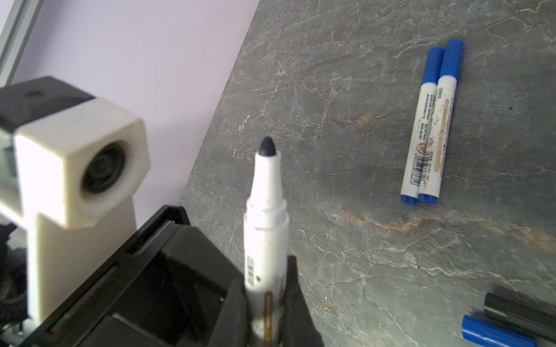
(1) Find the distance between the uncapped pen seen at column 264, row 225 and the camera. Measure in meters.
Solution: about 0.077m
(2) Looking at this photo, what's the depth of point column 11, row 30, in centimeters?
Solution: about 40.6cm
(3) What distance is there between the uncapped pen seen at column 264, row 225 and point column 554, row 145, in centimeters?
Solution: about 21.7cm
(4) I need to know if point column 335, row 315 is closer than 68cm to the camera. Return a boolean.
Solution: true
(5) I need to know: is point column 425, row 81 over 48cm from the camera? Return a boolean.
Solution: false
